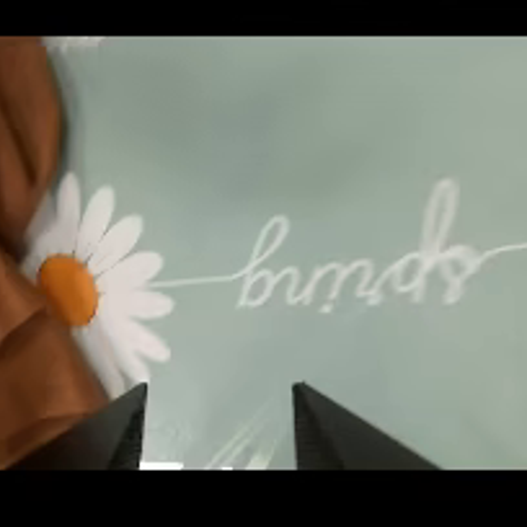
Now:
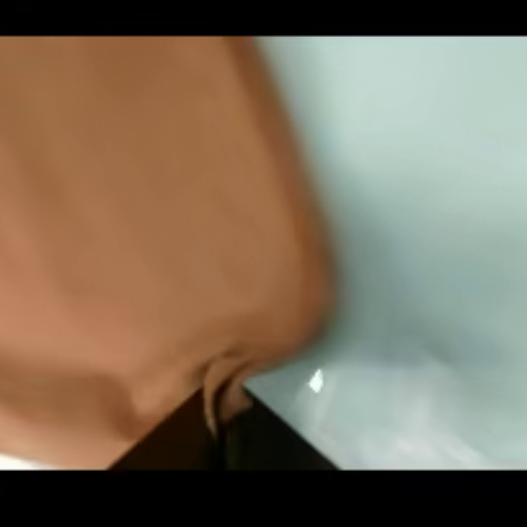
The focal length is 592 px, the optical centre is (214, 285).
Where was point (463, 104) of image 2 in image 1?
out of view
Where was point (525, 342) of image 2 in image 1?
[520, 149]
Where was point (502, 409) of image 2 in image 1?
[499, 211]
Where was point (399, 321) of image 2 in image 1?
[432, 145]
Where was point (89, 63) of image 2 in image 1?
out of view
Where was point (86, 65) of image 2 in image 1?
out of view
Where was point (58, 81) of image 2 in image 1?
out of view
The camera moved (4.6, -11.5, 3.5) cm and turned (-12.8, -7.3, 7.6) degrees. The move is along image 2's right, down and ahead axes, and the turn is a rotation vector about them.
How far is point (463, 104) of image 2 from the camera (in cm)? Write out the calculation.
In image 1: out of view, so can't triangulate
Estimated depth ≈ 11.5 cm
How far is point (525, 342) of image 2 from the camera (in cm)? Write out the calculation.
In image 1: (520, 149)
Lens distortion: small
With the camera's turn undone = (520, 149) rotated by (12.8, 7.3, -7.6) degrees = (624, -73)
Shift in y = -73 − 342 = -415 px
Pixels from centre = -73 − 285 = -358 px
Depth = (focal length × move down − pixels from centre × move ahead) ÷ shift = (592 × (-11.5) − (-358) × 3.5) ÷ (-415) = (-6808 − (-1253)) ÷ (-415) = -5555 ÷ (-415) = 13.4 cm
